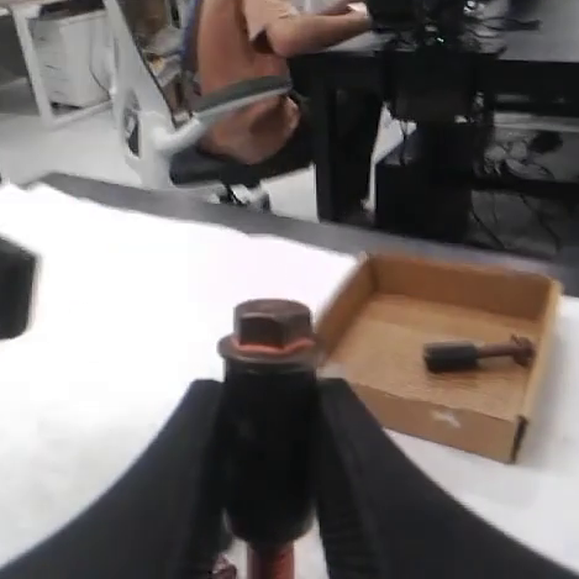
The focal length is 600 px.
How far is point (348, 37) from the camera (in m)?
1.356
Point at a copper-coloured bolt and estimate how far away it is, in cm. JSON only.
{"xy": [270, 326], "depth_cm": 11.6}
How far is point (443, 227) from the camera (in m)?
1.780
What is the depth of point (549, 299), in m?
0.451
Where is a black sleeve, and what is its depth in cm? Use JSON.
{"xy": [268, 456], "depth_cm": 11.1}
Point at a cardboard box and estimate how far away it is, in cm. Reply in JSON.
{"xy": [464, 411], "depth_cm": 36.7}
